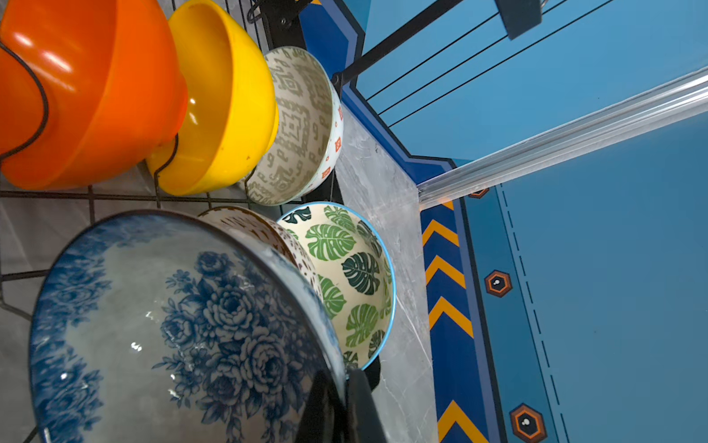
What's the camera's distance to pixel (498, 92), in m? 0.510
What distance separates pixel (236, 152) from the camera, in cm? 16.9
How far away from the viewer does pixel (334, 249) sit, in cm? 27.0
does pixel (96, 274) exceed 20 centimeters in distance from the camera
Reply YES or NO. NO
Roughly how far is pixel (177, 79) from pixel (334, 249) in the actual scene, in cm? 16.8
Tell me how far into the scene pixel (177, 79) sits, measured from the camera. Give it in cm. 14.7
